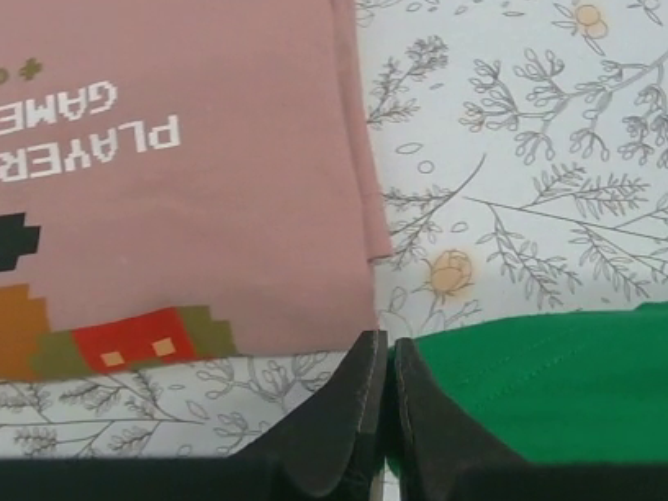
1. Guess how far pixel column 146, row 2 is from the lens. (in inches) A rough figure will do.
I'd estimate 11 in.
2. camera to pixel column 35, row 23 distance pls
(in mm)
Maybe 292 mm.
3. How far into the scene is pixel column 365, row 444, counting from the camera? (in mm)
84 mm, roughly.
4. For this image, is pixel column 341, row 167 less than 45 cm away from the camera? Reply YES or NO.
YES
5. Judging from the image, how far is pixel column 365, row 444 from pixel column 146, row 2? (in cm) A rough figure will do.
Looks like 25 cm.
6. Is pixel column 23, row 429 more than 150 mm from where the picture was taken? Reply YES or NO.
YES
